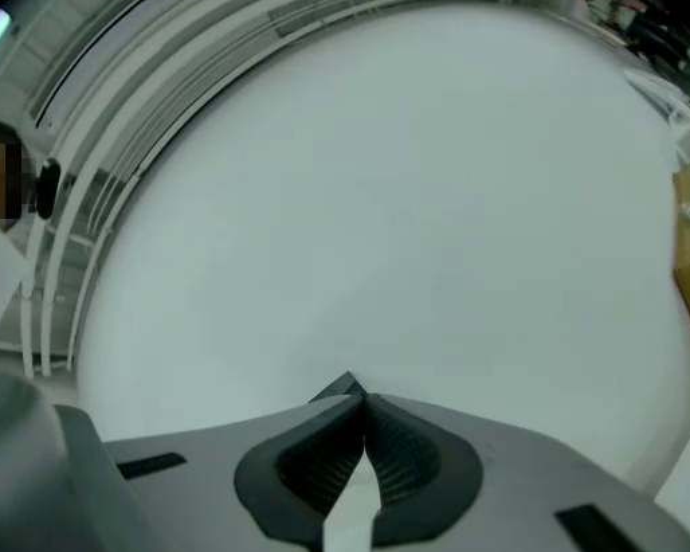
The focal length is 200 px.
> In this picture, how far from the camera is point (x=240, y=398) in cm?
34.8 cm
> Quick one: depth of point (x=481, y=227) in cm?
31.0 cm
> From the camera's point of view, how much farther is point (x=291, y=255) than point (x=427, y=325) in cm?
10.3 cm
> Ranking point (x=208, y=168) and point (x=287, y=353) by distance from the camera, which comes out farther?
point (x=208, y=168)
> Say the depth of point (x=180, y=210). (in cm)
60.3 cm
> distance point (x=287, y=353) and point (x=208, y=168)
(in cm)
71.2 cm
